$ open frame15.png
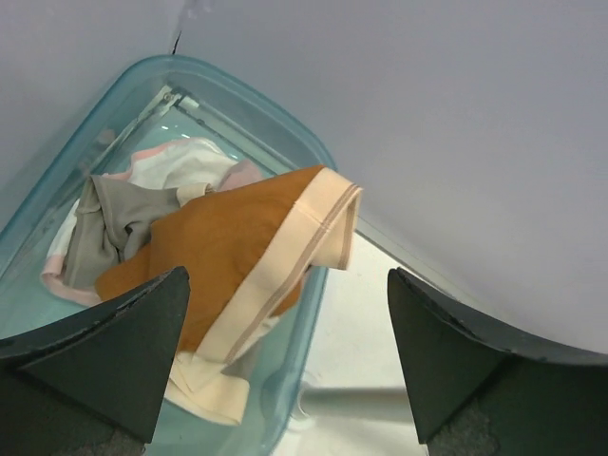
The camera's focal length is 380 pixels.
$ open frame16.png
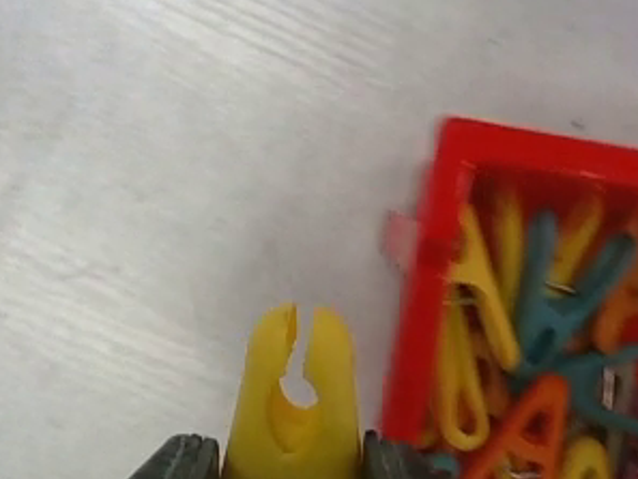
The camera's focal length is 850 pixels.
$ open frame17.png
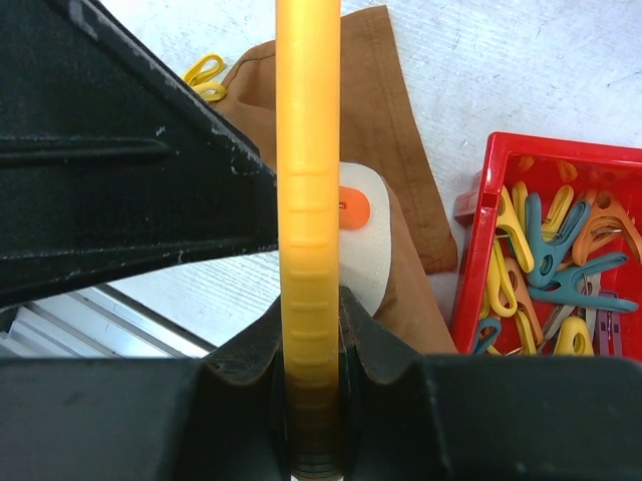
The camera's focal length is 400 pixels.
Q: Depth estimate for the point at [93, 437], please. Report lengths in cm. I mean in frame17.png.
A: 3.1
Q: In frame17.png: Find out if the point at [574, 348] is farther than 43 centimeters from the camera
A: nope
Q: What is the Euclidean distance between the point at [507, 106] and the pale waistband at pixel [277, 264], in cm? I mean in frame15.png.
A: 25.3
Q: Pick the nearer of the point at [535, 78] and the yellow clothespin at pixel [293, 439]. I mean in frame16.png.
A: yellow clothespin at pixel [293, 439]
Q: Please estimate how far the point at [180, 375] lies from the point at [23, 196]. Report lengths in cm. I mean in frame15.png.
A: 18.9
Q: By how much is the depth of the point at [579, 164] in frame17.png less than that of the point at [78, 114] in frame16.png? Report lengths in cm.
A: 9.4
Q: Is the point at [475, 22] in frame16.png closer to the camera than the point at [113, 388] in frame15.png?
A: nope
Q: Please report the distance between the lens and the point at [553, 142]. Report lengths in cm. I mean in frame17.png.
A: 19.2
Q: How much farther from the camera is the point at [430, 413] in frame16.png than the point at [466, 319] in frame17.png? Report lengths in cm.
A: 7.0
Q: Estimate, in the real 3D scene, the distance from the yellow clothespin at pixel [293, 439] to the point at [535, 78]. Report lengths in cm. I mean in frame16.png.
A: 19.5
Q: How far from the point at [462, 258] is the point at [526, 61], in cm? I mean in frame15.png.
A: 29.1
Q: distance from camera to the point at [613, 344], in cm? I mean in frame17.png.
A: 23.5
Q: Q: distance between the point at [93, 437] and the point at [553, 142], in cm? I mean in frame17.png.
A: 21.8
